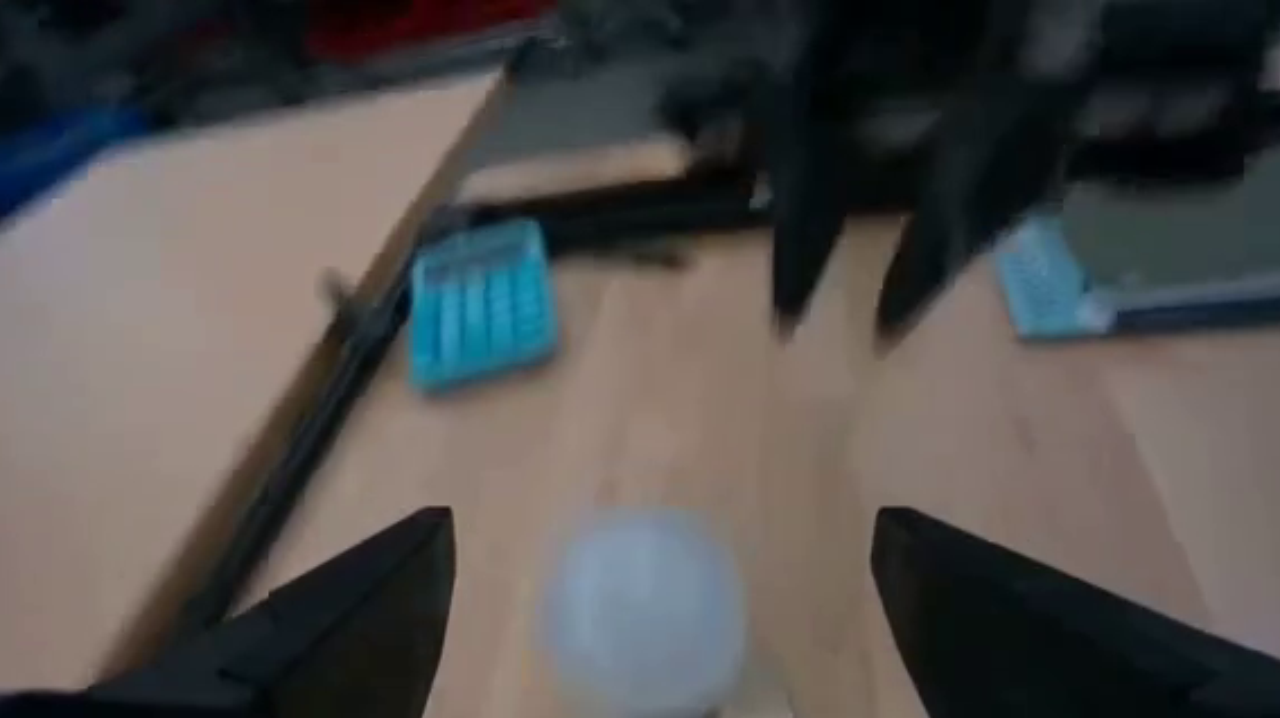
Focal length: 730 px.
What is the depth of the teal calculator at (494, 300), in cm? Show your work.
True span ≈ 10.9 cm
Opposite edges: (408, 318), (552, 289)
Span in pixels = sqrt((552 - 408)^2 + (318 - 289)^2) = 147 px
Distance = focal length * true span / span in pixels = 730 * 10.9 / 147 = 54.1 cm
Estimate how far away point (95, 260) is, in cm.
86.5
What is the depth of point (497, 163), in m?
0.747
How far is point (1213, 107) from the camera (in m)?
0.207
